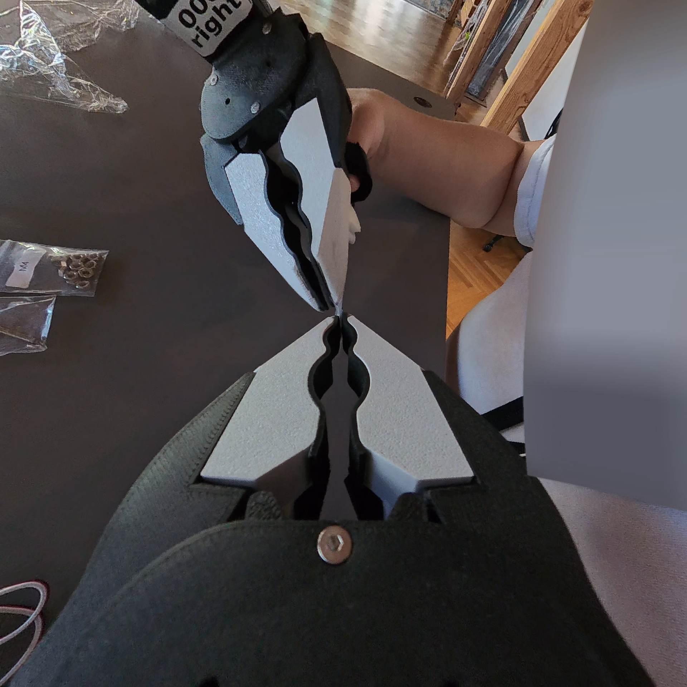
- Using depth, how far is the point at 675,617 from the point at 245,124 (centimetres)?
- 29.9 centimetres
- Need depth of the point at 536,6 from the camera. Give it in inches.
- 150.3 inches
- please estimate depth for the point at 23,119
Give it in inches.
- 9.3 inches
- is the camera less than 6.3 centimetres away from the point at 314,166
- nope
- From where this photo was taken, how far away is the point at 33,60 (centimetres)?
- 24.1 centimetres
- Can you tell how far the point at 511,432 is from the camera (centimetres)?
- 18.3 centimetres
